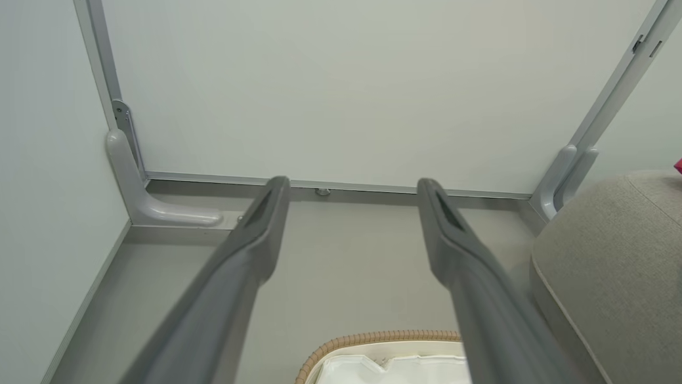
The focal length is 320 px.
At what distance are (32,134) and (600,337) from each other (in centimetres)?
76.5

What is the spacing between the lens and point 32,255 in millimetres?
337

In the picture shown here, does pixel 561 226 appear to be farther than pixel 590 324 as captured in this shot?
Yes

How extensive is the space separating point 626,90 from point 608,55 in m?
0.116

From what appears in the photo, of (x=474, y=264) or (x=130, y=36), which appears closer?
(x=474, y=264)

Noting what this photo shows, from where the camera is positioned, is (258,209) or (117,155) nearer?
(258,209)

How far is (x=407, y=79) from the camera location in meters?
0.594

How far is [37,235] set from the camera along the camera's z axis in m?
0.344

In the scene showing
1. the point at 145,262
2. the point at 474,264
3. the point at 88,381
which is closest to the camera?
the point at 474,264

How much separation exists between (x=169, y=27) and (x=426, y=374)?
647 mm

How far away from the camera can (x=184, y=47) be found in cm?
51.1

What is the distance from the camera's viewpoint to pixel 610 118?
2.313 feet

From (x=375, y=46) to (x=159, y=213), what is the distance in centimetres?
48.2

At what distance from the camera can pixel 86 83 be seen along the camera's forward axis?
39.7 cm

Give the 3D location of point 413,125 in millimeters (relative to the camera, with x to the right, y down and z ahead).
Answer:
(155, -141, 662)

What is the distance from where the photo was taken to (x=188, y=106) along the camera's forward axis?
57.7 cm

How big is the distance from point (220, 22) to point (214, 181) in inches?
13.13

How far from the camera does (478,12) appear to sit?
0.526 metres

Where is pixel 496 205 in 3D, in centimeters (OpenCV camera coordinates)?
(44.7, 3.7, 91.0)

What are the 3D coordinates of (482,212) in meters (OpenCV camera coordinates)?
(0.392, 0.055, 0.878)

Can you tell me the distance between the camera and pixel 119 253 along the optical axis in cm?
60.4

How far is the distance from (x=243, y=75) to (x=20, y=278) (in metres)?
0.409

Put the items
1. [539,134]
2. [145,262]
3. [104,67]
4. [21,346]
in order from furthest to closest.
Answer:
1. [539,134]
2. [145,262]
3. [104,67]
4. [21,346]
